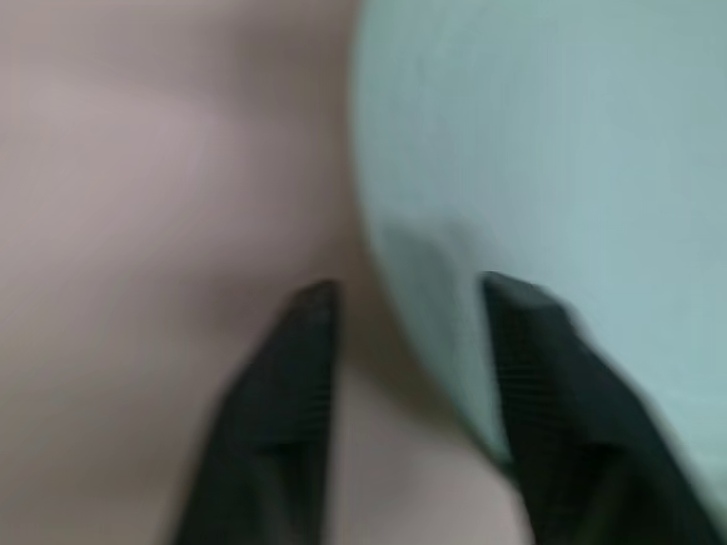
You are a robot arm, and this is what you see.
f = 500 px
Tell me how far it is between the surface at [645, 415] and the surface at [428, 29].
=> About 89 millimeters, straight-line.
Find the distance between the surface at [434, 200] and the camera.
=> Somewhere near 106 millimeters.
Estimate the camera's range to the surface at [194, 76].
=> The surface at [194, 76] sits about 102 millimeters away.
How far from the camera would you say the surface at [645, 415] is?
=> Somewhere near 64 millimeters.
